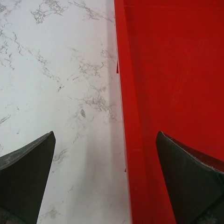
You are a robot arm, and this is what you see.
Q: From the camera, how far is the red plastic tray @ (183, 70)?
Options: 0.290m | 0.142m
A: 0.290m
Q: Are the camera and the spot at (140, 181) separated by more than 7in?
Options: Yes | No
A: No
